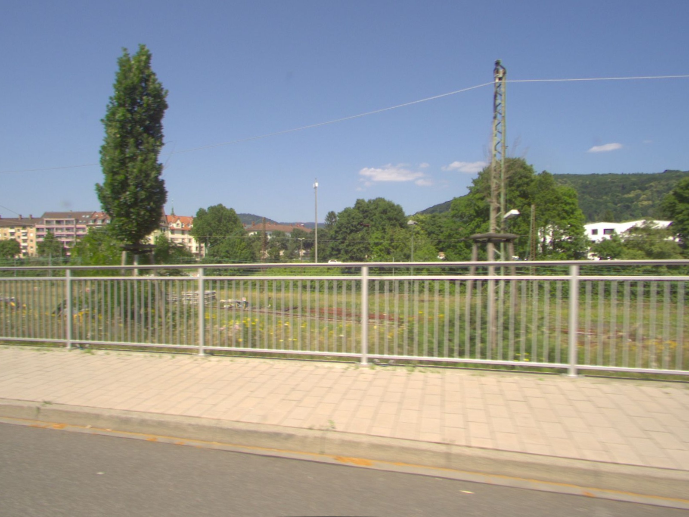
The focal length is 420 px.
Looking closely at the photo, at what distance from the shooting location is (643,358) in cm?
561

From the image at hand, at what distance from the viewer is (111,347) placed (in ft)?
22.6

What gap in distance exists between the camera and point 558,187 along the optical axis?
261 feet

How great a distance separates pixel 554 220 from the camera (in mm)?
74272

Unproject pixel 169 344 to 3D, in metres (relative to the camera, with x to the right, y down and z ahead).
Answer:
(-3.06, 1.45, 7.26)

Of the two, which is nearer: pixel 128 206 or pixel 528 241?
pixel 128 206

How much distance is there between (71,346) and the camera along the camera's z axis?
6676 mm

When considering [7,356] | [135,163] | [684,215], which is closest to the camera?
[7,356]

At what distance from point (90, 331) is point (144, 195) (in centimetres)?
274

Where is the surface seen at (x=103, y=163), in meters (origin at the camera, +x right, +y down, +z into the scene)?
(-4.93, -1.87, 8.49)

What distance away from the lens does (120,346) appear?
6888mm

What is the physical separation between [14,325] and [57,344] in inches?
68.5

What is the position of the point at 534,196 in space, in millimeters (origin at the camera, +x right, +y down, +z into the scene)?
(34440, -10845, 78554)

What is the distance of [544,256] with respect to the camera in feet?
252

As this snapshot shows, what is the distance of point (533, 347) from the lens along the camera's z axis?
5932mm

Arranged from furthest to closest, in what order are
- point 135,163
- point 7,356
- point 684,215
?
1. point 684,215
2. point 135,163
3. point 7,356

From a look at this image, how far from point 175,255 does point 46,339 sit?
3503 millimetres

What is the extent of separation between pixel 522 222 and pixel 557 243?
755 centimetres

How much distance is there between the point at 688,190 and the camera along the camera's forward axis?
72.0 m

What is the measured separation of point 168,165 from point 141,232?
1427mm

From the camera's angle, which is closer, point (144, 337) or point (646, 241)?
point (144, 337)

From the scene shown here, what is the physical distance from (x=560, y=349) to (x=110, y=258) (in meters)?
8.12

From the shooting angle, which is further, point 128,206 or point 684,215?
point 684,215
